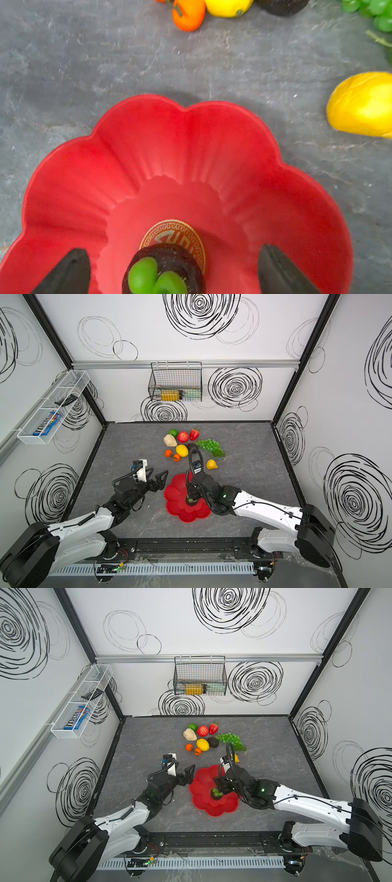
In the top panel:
Aligning the fingers with the green leafy cap at [163, 288], as seen in the wrist camera, takes a vertical move of 7.6 cm down.
The gap between the jaw tips and the red scalloped fruit bowl at [172, 147] is about 14.1 cm.
Along where the gripper points, the separation between its tips and the green leafy cap at [163, 288] is 3.4 cm.
The lateral offset of the green leafy cap at [163, 288] from the gripper fingertips is 0.4 cm left.
